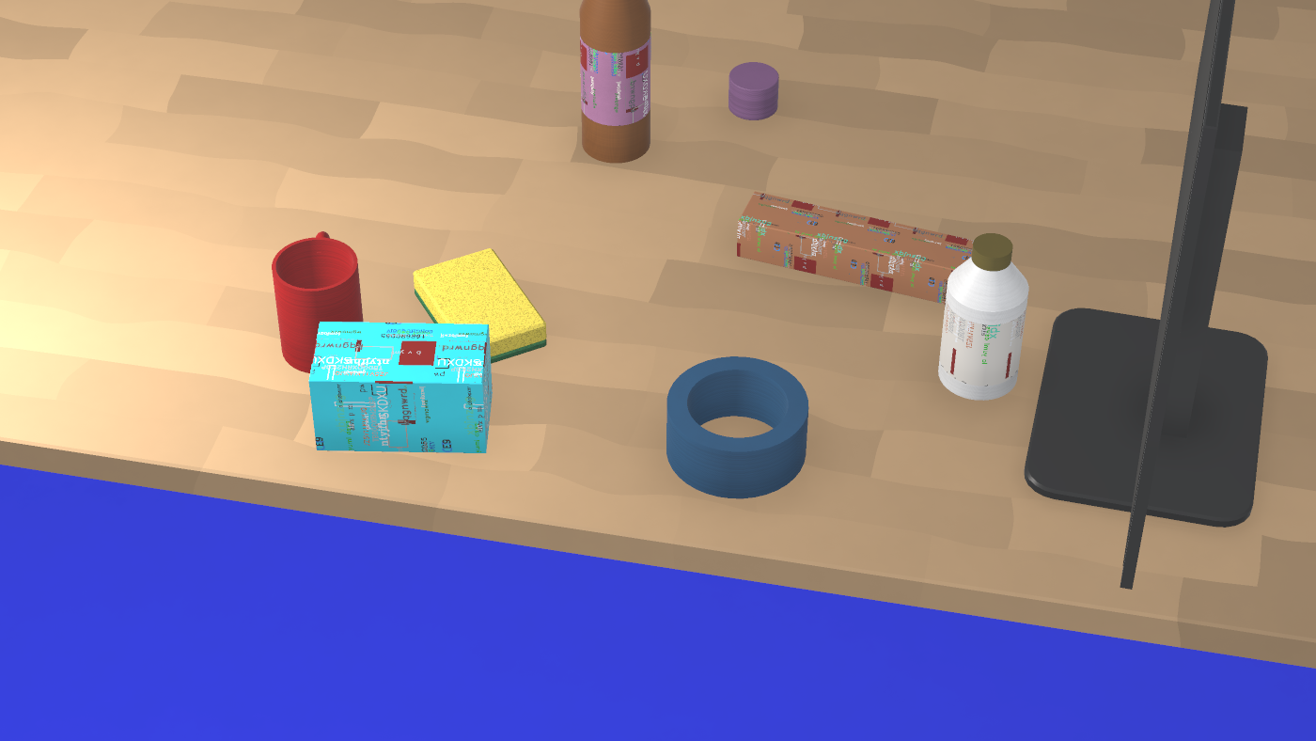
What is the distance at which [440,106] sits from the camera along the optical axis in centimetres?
227.2

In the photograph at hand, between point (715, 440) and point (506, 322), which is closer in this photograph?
point (715, 440)

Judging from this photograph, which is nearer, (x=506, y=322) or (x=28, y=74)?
(x=506, y=322)

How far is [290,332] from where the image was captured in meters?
1.981

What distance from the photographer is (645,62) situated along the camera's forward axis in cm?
215.7

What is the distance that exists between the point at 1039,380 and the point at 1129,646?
3.531ft

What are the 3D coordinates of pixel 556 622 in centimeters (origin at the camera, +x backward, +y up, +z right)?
(-302.1, -29.9, -12.0)

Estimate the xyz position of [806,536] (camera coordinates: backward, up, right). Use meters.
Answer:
(-1.870, -0.122, 0.109)

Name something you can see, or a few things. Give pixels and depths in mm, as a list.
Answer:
- monitor (1120, 353): 2010 mm
- mug (313, 293): 1947 mm

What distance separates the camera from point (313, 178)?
2192 millimetres

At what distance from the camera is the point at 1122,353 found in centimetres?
201.0

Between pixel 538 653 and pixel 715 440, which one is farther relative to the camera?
pixel 538 653

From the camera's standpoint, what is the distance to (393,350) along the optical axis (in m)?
1.914

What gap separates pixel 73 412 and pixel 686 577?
123.1 cm

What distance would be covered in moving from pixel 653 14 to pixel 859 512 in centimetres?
68.0

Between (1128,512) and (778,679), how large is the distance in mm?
1114

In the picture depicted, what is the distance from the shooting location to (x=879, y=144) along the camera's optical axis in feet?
7.326

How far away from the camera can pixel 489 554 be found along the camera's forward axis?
3.105 meters
